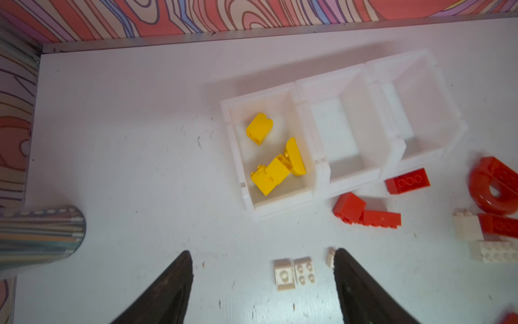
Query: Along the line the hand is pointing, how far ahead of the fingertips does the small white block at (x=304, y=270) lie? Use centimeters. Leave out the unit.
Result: 13.1
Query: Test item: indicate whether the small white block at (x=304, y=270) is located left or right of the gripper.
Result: right
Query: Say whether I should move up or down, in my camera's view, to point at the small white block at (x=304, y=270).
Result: down
